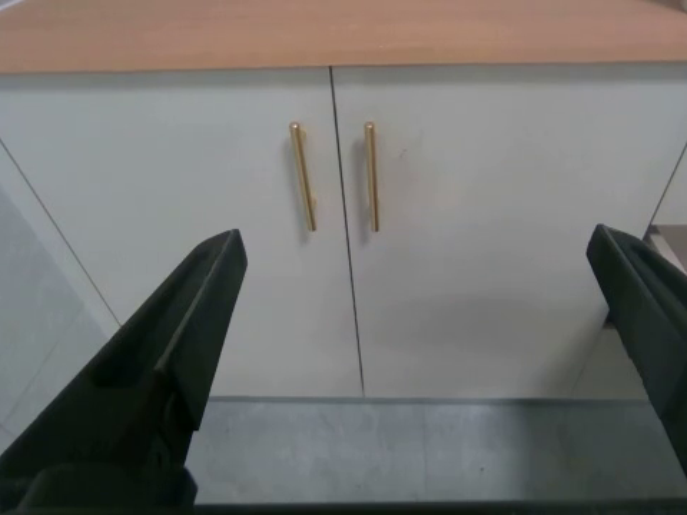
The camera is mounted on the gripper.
What is the direct line distance between the point at <530, 243> and the cabinet doors at <357, 215>? Reply in plain English.
Around 235 millimeters, point to point.
More than 500 millimeters between the camera and the point at <598, 394>? True or false?
True
Which one is closer to the lens, the point at <531, 425> or the cabinet doors at <357, 215>, in this image? Reply in plain English.
the cabinet doors at <357, 215>
distance from camera to the point at <281, 65>? Reply in plain English.
It's roughly 461 millimeters from the lens.
Find the depth of the point at <538, 163>. Reply in plain English.
Maybe 520 millimeters.
